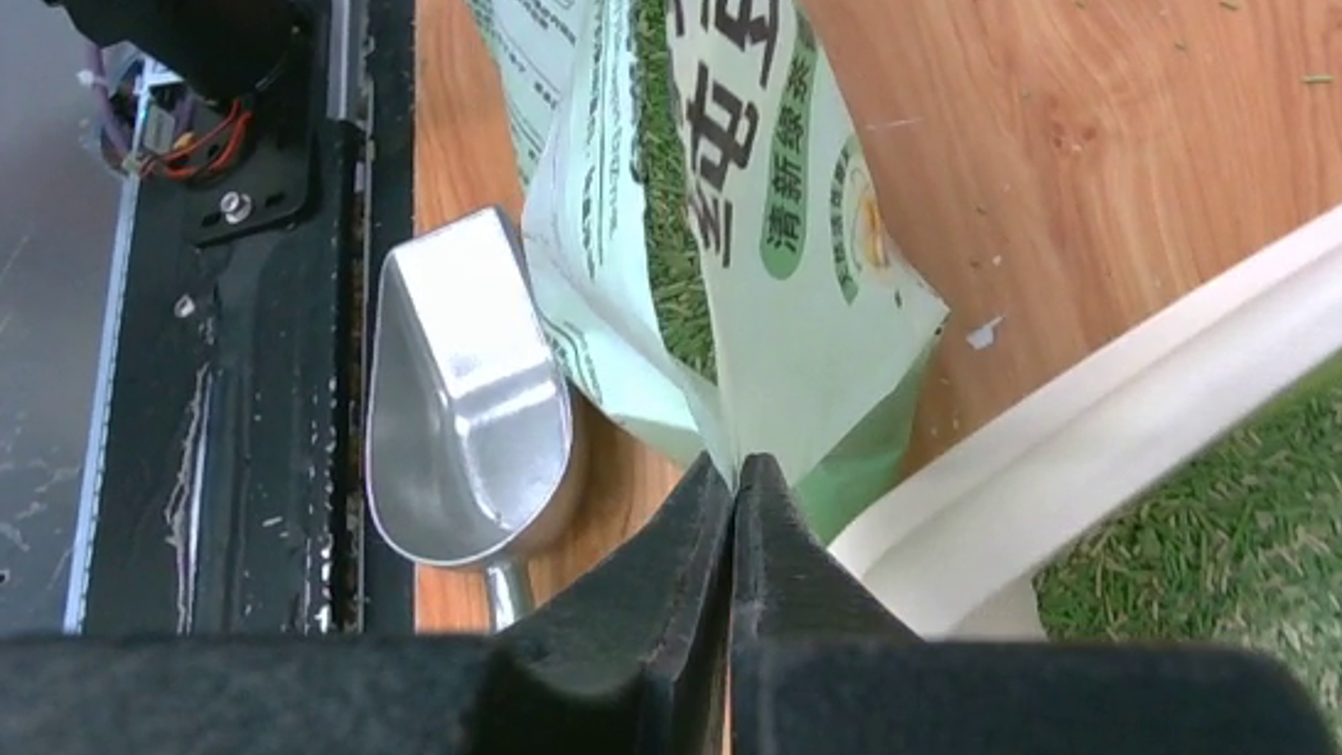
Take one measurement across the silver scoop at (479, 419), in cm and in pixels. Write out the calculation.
Physical size ~ 7.4 cm
Edge pixels: (369, 419), (573, 419)
Size in the image = 573 - 369 = 204 px
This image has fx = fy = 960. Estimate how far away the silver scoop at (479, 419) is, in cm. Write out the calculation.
Depth = focal length * physical size / size in the image = 960 * 7.4 / 204 = 34.8 cm
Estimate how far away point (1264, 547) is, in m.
0.271
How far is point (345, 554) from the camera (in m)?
0.382
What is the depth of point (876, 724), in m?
0.031
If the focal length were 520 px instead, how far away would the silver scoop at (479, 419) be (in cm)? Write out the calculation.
Depth = focal length * physical size / size in the image = 520 * 7.4 / 204 = 18.9 cm
